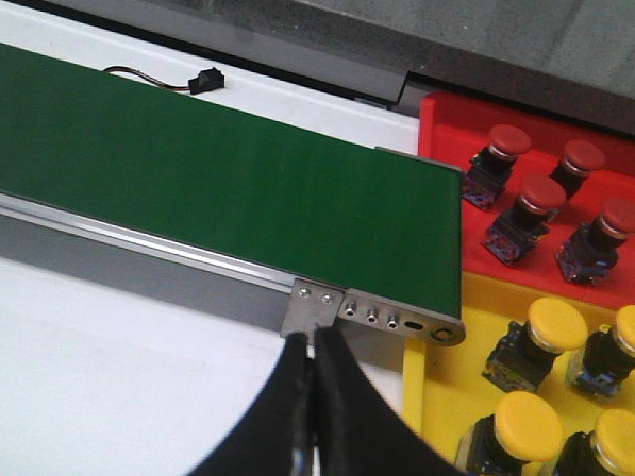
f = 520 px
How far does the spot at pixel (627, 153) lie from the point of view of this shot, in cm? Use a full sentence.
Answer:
The camera is separated from the spot at pixel (627, 153) by 58.1 cm.
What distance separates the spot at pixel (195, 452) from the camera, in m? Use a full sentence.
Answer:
The distance between the lens and the spot at pixel (195, 452) is 0.321 m.
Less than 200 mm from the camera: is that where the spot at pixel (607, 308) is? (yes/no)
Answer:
no
